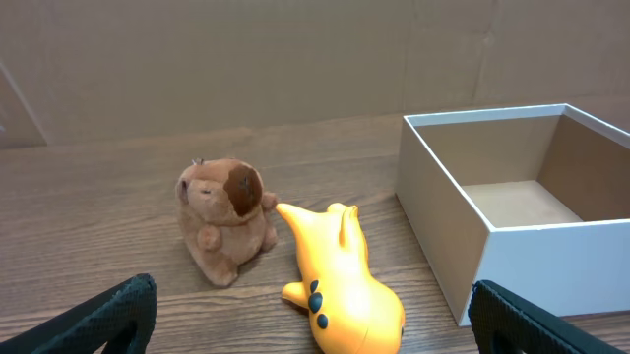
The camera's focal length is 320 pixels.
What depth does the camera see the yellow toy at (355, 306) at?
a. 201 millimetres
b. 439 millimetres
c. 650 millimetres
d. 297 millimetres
a. 201 millimetres
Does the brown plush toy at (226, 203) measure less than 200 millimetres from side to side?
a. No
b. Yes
b. Yes
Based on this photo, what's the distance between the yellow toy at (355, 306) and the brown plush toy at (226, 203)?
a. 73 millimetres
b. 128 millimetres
b. 128 millimetres
